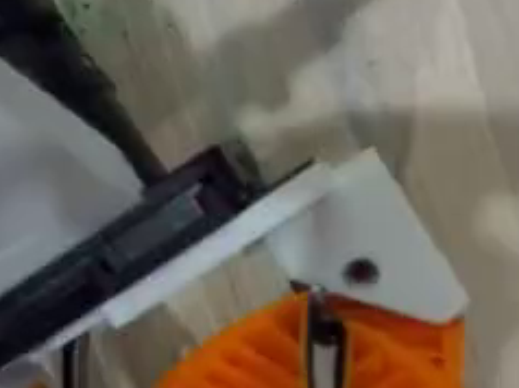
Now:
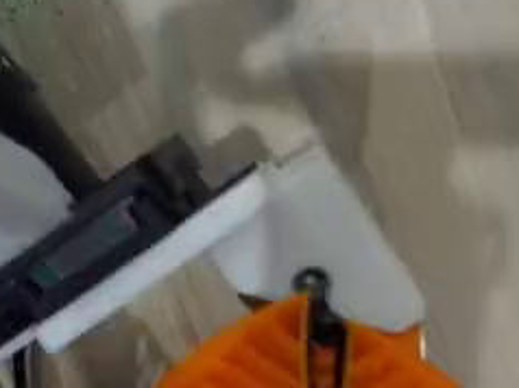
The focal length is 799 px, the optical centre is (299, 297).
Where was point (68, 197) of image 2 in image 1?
[140, 184]
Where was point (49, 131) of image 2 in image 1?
[124, 126]
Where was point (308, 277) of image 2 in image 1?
[357, 267]
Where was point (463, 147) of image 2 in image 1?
[501, 169]
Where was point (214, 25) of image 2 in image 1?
[269, 48]
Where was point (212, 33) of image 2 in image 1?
[267, 57]
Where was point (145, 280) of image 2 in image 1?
[211, 260]
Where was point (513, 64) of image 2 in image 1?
out of view
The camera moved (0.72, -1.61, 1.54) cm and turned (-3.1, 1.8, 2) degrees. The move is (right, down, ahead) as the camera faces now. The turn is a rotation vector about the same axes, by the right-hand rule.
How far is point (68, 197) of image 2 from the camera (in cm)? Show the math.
Match in image 1: (140, 184)
Lens distortion: small
With the camera's turn undone = (140, 184) rotated by (3.1, -1.8, -2) degrees = (107, 145)
Disparity in y = 145 − 197 = -52 px
Pixels from centre = 145 − 297 = -152 px
Depth = (focal length × move down − pixels from centre × move ahead) ÷ disparity = (799 × (-1.61) − (-152) × 1.54) ÷ (-52) = (-1286.39 − (-234.08)) ÷ (-52) = -1052.31 ÷ (-52) = 20.2 cm
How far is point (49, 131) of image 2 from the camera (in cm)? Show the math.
Match in image 1: (124, 126)
Lens distortion: small
With the camera's turn undone = (124, 126) rotated by (3.1, -1.8, -2) degrees = (88, 86)
Disparity in y = 86 − 131 = -45 px
Pixels from centre = 86 − 297 = -211 px
Depth = (focal length × move down − pixels from centre × move ahead) ÷ disparity = (799 × (-1.61) − (-211) × 1.54) ÷ (-45) = (-1286.39 − (-324.94)) ÷ (-45) = -961.45 ÷ (-45) = 21.4 cm
